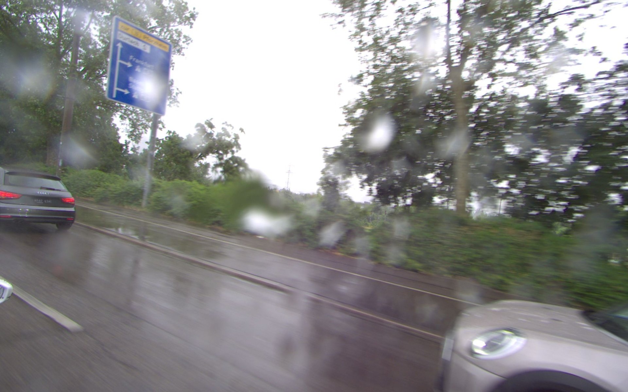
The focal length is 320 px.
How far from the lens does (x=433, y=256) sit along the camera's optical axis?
863 centimetres

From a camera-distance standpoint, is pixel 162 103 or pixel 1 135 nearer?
pixel 162 103

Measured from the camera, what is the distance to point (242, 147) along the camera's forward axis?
2653 cm

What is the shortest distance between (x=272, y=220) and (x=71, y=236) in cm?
594

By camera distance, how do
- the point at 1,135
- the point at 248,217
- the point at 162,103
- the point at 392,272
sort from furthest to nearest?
the point at 1,135
the point at 162,103
the point at 248,217
the point at 392,272

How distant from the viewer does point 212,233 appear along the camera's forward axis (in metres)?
10.9

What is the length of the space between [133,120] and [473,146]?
24.5m

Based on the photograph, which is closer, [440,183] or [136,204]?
[440,183]

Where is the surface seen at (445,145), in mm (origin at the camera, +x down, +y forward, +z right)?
(-2093, 11808, 4764)

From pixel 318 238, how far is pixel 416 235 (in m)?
3.02

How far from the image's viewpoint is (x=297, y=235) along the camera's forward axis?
10.6 meters

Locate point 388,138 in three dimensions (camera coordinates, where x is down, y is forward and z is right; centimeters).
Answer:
(-210, 1064, 240)

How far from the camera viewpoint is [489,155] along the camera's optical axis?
10.1 meters

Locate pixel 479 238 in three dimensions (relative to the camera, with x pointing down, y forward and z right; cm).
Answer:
(84, 831, 423)

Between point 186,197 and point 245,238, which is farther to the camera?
point 186,197

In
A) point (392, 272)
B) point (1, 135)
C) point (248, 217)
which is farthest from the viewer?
point (1, 135)

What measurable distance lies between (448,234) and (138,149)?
2856 cm

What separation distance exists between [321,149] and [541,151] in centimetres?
690

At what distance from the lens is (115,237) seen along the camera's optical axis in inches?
332

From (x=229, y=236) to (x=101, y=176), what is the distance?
43.2 feet

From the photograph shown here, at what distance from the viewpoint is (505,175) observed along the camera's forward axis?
36.4ft

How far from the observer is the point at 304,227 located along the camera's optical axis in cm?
1061

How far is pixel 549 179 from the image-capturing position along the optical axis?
9025mm
